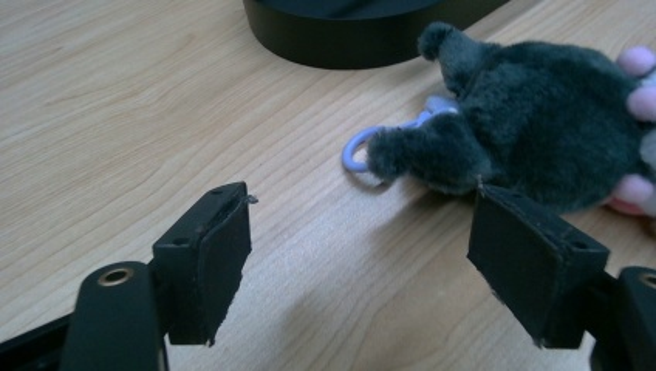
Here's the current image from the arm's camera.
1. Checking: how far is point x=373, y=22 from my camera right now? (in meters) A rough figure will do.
Close to 0.18 meters.
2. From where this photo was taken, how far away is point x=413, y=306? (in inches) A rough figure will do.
It's roughly 5 inches from the lens.
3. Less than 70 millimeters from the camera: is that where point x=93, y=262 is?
No.
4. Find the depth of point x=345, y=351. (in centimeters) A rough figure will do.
About 12 centimeters from the camera.
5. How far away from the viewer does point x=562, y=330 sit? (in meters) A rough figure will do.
It's 0.07 meters away.
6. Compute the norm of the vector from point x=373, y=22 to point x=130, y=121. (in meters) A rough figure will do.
Around 0.15 meters.
